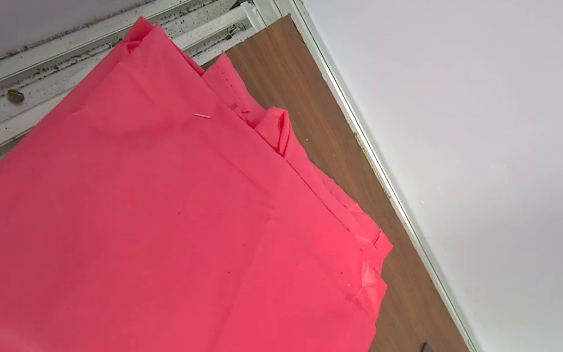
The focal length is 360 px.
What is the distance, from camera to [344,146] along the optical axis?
1.334 feet

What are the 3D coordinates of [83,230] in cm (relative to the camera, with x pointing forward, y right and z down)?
(18.5, -10.2, 2.7)

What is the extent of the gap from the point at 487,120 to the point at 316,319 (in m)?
0.262

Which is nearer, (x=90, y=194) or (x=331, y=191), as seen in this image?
(x=90, y=194)

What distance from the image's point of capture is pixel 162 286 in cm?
19.8

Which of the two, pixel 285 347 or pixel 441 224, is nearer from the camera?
pixel 285 347

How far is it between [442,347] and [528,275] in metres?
0.127

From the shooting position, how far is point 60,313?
0.162m

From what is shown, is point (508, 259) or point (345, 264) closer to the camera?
point (345, 264)

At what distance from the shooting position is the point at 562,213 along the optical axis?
37.6cm

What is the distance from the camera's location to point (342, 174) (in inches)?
15.40

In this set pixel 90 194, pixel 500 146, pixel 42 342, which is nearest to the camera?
pixel 42 342

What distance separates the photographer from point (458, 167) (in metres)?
0.417

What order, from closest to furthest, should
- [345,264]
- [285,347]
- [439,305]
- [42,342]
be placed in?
1. [42,342]
2. [285,347]
3. [345,264]
4. [439,305]

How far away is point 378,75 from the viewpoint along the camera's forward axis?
42.8 cm

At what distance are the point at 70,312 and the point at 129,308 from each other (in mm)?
27

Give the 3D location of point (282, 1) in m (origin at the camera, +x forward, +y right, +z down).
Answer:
(0.418, 0.001, -0.164)

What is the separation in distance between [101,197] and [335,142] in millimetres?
258

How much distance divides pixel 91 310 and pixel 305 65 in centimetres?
30.5

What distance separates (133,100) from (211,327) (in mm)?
141

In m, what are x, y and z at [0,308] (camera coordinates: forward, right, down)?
(0.150, -0.123, 0.054)

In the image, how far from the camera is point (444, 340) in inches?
17.14

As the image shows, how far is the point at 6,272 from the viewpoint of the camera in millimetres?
158
